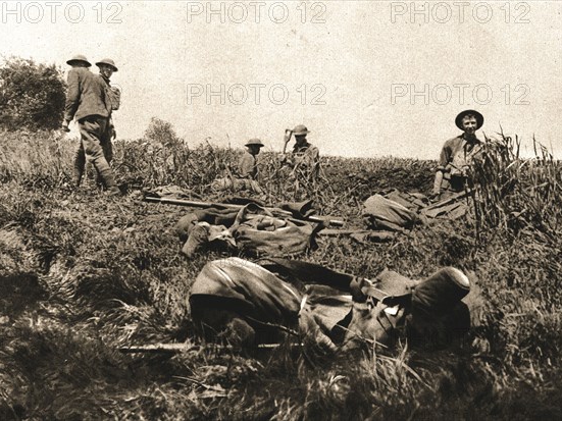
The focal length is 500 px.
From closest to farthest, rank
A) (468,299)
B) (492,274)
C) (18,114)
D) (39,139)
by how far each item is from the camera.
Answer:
1. (468,299)
2. (492,274)
3. (39,139)
4. (18,114)

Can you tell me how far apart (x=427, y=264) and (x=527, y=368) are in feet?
4.84

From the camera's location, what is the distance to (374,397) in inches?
89.6

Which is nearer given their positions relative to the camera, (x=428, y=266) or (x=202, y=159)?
(x=428, y=266)

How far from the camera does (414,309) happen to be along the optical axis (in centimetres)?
264

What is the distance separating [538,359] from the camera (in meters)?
2.52

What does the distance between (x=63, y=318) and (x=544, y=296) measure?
3074mm

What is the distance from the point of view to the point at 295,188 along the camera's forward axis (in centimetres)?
681

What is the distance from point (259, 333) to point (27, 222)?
311 centimetres

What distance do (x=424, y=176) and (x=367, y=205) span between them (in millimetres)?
5679

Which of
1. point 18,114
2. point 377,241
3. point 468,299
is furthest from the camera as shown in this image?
point 18,114

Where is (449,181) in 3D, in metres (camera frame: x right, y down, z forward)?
(2.12, -0.36, 6.28)

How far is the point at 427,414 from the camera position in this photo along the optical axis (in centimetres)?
217

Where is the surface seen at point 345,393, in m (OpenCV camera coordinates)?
(0.30, 0.86, 2.34)

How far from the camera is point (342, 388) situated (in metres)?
2.38

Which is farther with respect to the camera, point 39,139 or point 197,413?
point 39,139

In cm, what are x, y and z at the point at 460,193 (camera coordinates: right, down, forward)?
(190, -18, 527)

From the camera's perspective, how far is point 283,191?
6789mm

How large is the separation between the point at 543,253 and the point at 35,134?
41.4ft

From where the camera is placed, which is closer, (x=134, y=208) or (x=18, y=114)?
(x=134, y=208)

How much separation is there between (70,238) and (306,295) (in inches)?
95.9

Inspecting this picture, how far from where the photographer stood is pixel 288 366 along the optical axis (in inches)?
101

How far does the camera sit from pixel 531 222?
12.7 ft
